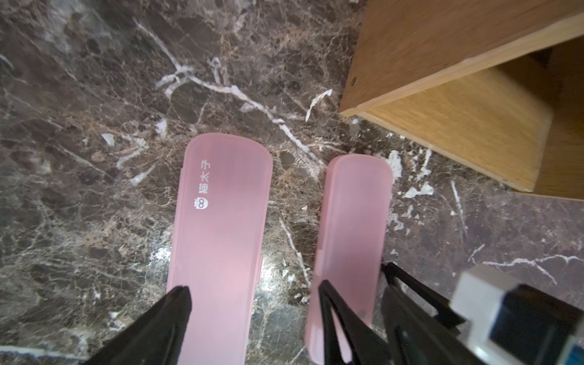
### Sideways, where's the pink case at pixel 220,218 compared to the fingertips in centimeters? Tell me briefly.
Best guess: 5.6 cm left.

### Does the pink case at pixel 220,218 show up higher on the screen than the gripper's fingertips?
Yes.

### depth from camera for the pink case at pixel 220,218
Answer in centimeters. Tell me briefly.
Its depth is about 17.5 cm.

